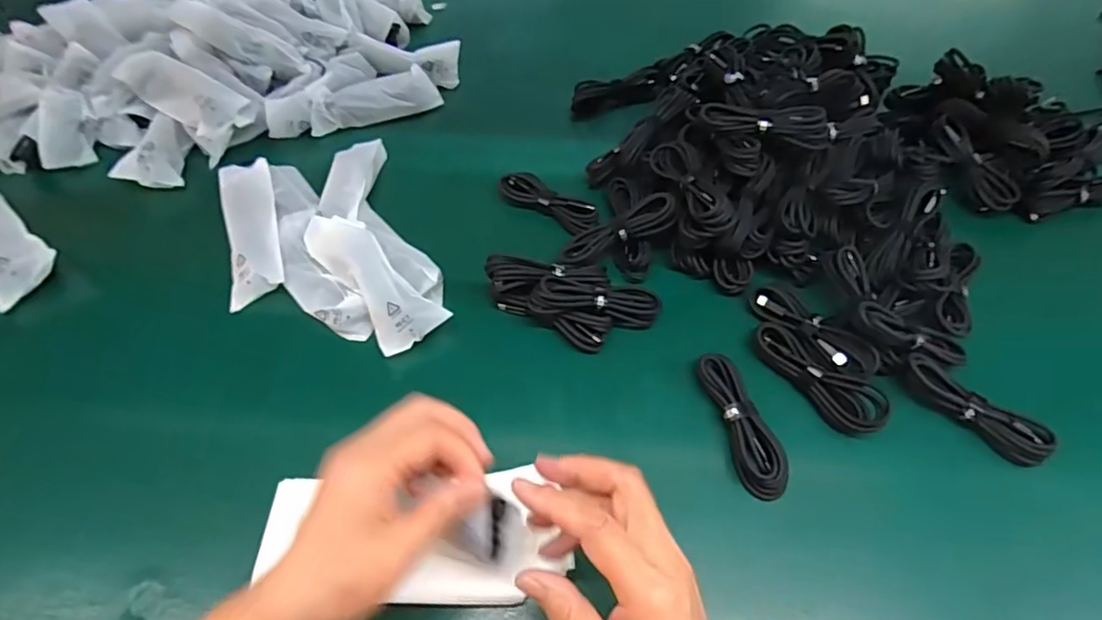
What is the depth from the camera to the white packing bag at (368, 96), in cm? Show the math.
Edges: (311, 122), (436, 87)
Real size across the line of sight ~ 14.7 cm
Size in the image = sqrt((436 - 311)**2 + (122 - 87)**2) = 130 px
Focal length ~ 560 px
Distance = focal length * real size / size in the image = 560 * 14.7 / 130 = 63.3 cm
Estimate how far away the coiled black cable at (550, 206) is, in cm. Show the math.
Edges: (500, 178), (595, 225)
Real size across the line of sight ~ 10.4 cm
Size in the image = sqrt((595 - 500)**2 + (225 - 178)**2) = 106 px
Distance = focal length * real size / size in the image = 560 * 10.4 / 106 = 54.9 cm
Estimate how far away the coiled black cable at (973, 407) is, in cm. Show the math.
Edges: (899, 368), (1049, 457)
Real size across the line of sight ~ 13.4 cm
Size in the image = sqrt((1049 - 899)**2 + (457 - 368)**2) = 174 px
Distance = focal length * real size / size in the image = 560 * 13.4 / 174 = 43.1 cm
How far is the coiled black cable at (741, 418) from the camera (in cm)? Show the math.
Edges: (714, 353), (775, 500)
Real size across the line of sight ~ 12.1 cm
Size in the image = sqrt((775 - 714)**2 + (500 - 353)**2) = 159 px
Distance = focal length * real size / size in the image = 560 * 12.1 / 159 = 42.6 cm
